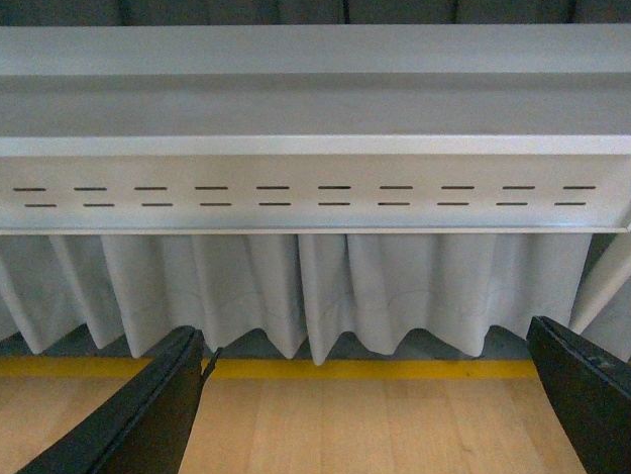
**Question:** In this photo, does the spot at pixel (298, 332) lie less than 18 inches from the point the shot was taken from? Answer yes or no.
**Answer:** No

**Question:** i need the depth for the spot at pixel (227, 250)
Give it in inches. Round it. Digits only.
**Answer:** 29

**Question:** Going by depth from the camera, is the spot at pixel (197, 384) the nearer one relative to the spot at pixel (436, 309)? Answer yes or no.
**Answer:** Yes

